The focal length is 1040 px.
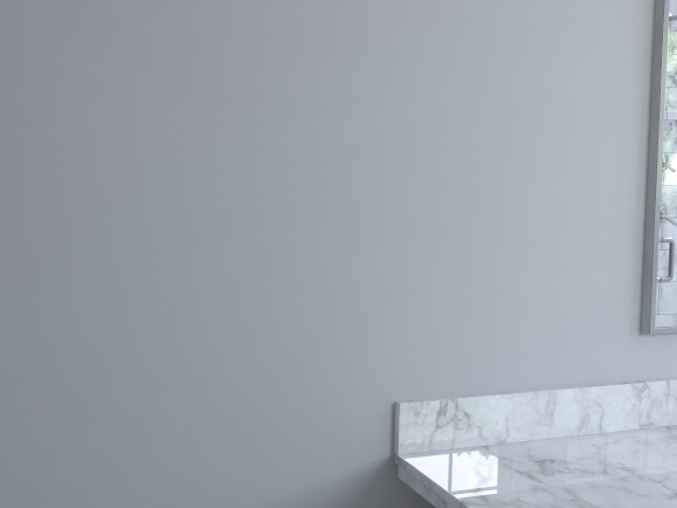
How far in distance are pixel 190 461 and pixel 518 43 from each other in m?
1.09

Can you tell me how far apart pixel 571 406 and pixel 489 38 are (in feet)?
2.74

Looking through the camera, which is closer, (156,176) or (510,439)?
(156,176)

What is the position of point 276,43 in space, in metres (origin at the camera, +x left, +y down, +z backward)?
(0.12, -0.41, -2.00)

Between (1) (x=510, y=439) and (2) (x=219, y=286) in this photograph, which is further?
(1) (x=510, y=439)

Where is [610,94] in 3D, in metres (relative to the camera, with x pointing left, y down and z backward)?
(-0.61, -0.36, -2.27)

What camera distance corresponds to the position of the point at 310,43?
6.64ft

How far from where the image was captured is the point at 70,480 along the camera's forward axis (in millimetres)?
1968

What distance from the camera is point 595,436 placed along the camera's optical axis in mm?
2320

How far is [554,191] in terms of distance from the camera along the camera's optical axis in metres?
2.25

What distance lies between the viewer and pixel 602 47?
2.25 m

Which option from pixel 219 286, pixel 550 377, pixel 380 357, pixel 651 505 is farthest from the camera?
pixel 550 377

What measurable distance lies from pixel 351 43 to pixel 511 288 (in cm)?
63

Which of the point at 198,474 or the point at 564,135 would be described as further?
the point at 564,135

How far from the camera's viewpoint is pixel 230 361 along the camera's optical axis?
2.05 metres

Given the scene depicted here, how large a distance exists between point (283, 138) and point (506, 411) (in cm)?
77

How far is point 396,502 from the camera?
86.8 inches

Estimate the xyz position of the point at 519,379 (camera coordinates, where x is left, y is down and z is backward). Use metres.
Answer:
(-0.40, 0.28, -2.27)

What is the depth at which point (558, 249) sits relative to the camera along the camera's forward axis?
2.27 meters

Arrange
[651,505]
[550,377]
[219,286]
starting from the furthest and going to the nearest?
1. [550,377]
2. [219,286]
3. [651,505]

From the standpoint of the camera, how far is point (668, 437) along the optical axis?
2.32 m

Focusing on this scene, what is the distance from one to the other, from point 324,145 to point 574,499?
0.83m

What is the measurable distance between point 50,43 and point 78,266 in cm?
40
